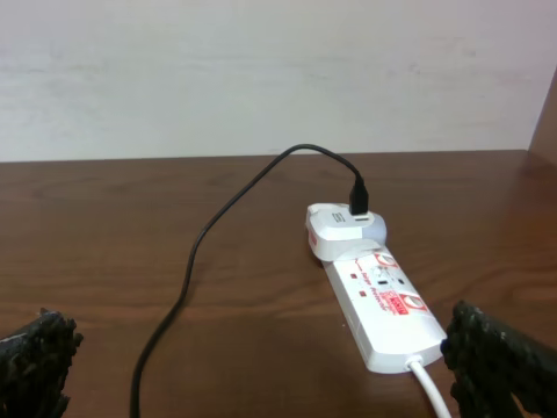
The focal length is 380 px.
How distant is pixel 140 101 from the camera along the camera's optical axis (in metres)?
0.556

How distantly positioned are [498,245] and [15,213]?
0.570 m

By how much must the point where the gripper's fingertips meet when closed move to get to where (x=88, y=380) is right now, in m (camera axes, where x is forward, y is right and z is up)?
(0.166, -0.130, -0.089)

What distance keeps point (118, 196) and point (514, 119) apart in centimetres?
66.5

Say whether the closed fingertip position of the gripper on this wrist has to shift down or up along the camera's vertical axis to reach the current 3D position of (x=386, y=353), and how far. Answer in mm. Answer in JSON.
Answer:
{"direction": "down", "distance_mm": 68}

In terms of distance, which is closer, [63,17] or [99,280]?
[99,280]

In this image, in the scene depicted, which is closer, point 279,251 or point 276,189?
point 279,251

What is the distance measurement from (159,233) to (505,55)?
596 millimetres

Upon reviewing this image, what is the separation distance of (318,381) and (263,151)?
16.72 inches

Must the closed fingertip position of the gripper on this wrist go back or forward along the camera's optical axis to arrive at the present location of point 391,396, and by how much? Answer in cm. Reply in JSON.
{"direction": "forward", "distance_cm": 17.3}

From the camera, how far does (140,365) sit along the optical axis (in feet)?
0.899

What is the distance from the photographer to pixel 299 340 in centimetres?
30.4

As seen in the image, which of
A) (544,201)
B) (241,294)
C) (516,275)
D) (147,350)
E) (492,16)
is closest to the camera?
(147,350)

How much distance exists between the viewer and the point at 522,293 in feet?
1.208

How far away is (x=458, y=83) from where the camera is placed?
62.9cm

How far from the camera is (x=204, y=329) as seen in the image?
12.14 inches

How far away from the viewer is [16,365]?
7.1 centimetres

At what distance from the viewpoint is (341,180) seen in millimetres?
555

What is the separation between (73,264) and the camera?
0.367 m

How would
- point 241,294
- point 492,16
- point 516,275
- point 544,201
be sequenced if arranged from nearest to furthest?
point 241,294 → point 516,275 → point 544,201 → point 492,16

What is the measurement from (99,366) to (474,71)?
66.1 cm

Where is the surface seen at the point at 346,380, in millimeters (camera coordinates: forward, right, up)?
(276, 48, -124)

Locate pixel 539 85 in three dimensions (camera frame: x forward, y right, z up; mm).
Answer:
(653, 430, 205)

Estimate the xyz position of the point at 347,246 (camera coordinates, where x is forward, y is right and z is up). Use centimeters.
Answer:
(35.4, 6.3, -3.5)

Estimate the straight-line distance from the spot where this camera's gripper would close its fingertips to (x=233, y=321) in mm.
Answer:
233

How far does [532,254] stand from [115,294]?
0.430 meters
